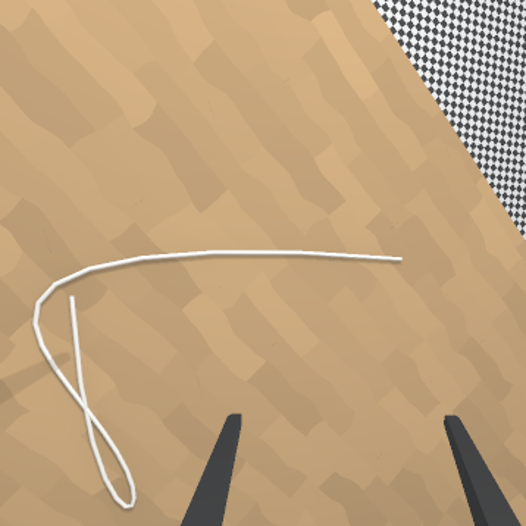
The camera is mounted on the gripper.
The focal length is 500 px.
What's the depth to the point at [231, 403] in centimetres? No need to be exact. Spell it out.
forty centimetres
how far to strafe and how far to raise or lower to aim at the point at [178, 519]
(in centimetres) No need to be exact. Spell it out.
left twelve centimetres, down twenty-two centimetres
What lateral offset separates the point at [231, 403] from the gripper's fingertips in centimetres? No need to be exact. Spell it out.
left eight centimetres
